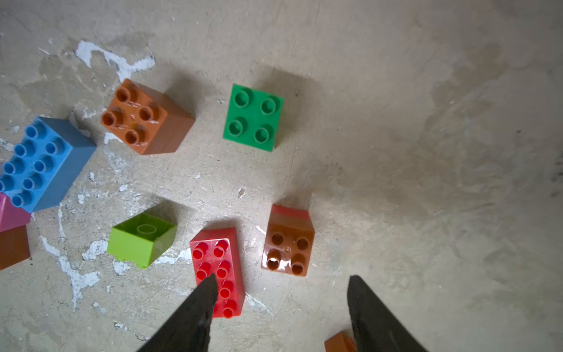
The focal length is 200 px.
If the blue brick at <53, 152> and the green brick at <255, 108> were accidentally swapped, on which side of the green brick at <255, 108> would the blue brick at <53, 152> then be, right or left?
right
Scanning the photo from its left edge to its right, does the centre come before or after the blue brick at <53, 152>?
after
